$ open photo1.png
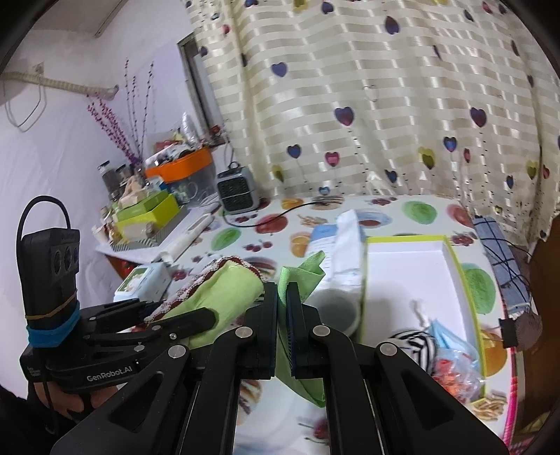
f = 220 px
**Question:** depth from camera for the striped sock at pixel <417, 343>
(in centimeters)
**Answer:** 17.2 cm

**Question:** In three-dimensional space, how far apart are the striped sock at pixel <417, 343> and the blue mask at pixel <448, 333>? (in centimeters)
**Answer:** 4.2 cm

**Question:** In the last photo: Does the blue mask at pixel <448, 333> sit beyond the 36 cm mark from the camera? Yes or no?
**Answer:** No

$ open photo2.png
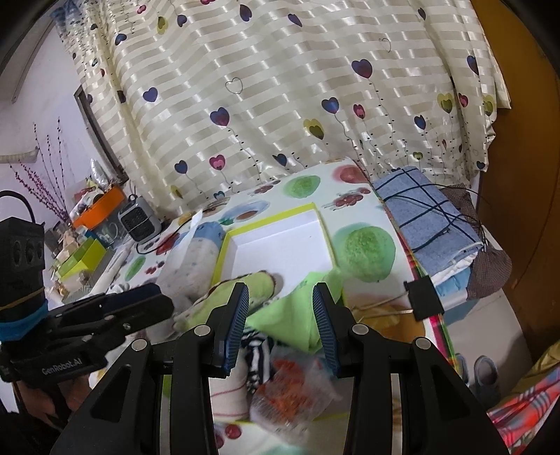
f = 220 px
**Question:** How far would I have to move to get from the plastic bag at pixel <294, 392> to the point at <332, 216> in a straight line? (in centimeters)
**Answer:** 26.1 cm

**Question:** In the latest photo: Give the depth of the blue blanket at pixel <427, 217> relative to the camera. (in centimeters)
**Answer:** 46.3 cm

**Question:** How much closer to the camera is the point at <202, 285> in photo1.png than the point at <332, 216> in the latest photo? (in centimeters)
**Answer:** 15.7 cm

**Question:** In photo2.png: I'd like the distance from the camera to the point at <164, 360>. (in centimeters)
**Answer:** 6.2 cm

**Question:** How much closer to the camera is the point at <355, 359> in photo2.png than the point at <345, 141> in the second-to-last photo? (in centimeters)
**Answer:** 54.3 cm

